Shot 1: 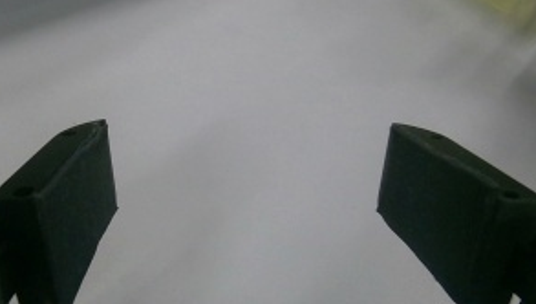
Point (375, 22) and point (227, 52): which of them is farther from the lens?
It's point (375, 22).
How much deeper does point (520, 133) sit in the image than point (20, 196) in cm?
Just about 23.3 cm.
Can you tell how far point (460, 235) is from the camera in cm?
The camera is 8.7 cm from point (460, 235).
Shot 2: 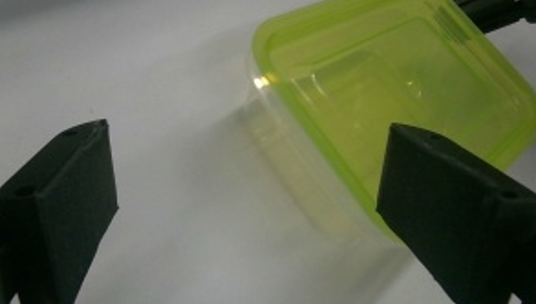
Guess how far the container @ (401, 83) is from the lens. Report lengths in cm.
Maybe 22.6 cm.
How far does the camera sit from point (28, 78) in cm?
It's about 16.5 cm away.
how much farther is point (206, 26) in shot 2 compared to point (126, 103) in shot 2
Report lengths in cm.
Approximately 4.3 cm.
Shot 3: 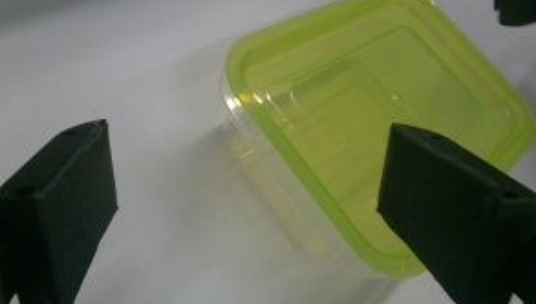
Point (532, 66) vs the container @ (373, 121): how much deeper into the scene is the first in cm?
I'd say 12.8 cm.
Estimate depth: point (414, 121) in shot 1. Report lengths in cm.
26.3 cm, roughly.
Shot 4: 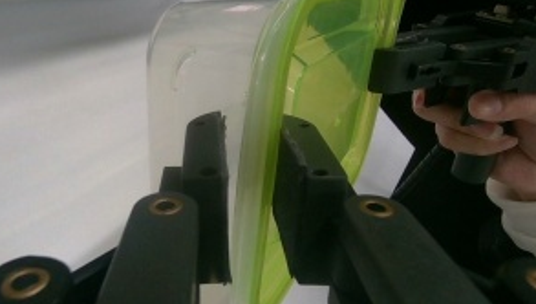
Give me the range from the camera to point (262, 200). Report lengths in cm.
Depth: 10.5 cm.
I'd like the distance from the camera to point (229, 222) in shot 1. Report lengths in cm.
18.1 cm, roughly.
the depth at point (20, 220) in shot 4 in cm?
Maybe 18.2 cm.
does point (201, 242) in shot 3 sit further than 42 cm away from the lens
no
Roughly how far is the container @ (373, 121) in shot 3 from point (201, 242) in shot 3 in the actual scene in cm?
About 12.2 cm apart.
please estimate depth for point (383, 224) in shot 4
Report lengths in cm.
Maybe 7.4 cm.
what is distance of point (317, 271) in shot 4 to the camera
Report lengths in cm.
Approximately 9.0 cm.
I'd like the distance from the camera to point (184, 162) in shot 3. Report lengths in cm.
It's about 18.0 cm away.
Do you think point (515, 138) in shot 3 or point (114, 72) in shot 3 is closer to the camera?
That's point (114, 72) in shot 3.
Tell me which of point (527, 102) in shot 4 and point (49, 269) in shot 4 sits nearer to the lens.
Going with point (49, 269) in shot 4.
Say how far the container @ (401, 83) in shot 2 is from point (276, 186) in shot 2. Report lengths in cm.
It's about 9.1 cm.
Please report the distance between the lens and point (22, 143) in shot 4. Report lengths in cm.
Estimated at 20.2 cm.
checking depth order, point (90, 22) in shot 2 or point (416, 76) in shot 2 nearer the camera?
Point (90, 22) in shot 2 sits closer.
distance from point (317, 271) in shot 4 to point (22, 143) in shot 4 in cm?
Somewhere around 18.5 cm.
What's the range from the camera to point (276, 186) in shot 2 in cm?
Roughly 19.6 cm from the viewpoint.
